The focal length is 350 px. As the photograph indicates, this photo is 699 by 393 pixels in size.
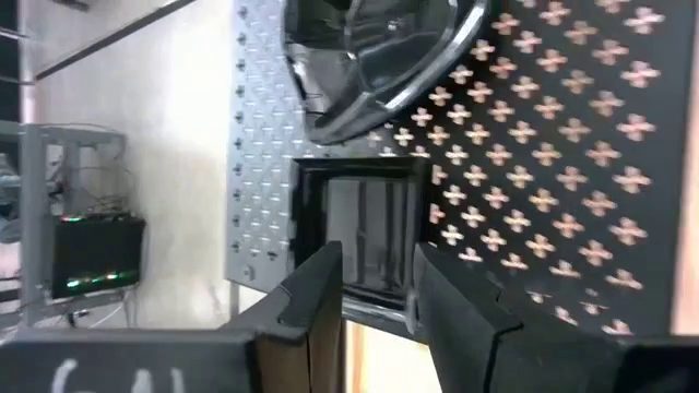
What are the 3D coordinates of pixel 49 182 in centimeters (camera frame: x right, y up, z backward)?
(-194.6, 10.7, -224.9)

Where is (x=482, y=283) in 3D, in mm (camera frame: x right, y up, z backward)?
(29, -19, -78)

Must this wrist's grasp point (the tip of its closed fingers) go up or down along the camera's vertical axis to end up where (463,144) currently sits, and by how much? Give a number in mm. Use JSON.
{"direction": "up", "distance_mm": 41}

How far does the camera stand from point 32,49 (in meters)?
3.424

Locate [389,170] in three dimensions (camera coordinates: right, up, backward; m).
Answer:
(0.016, 0.012, -0.153)

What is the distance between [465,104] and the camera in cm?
13.8

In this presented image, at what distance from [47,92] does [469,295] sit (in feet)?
14.484

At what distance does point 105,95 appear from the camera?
2574 mm

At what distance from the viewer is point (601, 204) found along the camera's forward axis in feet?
0.369

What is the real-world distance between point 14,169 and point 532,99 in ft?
9.163

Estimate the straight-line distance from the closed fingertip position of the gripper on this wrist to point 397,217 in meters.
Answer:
0.046

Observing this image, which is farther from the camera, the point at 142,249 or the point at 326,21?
the point at 142,249

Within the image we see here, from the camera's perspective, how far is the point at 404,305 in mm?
150

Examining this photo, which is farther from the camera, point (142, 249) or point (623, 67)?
point (142, 249)

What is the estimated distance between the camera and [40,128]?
205.3cm

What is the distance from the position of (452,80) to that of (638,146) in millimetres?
66

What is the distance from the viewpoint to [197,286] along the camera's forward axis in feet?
6.391

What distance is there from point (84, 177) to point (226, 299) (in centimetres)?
153.5

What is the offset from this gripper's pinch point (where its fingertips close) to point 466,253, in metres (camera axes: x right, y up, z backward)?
(0.035, -0.002, -0.028)

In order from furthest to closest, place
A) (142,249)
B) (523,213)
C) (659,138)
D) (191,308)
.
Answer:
(142,249) > (191,308) > (523,213) > (659,138)

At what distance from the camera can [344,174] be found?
0.552 feet

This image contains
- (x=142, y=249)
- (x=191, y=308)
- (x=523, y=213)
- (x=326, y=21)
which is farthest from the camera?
(x=142, y=249)

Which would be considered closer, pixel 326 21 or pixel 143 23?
pixel 326 21

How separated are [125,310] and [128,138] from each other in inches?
47.56

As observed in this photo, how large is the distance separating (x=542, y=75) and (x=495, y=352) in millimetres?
102

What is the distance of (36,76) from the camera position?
3455 mm

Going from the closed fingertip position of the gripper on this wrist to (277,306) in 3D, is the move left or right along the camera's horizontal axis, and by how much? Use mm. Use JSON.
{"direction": "left", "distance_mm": 24}
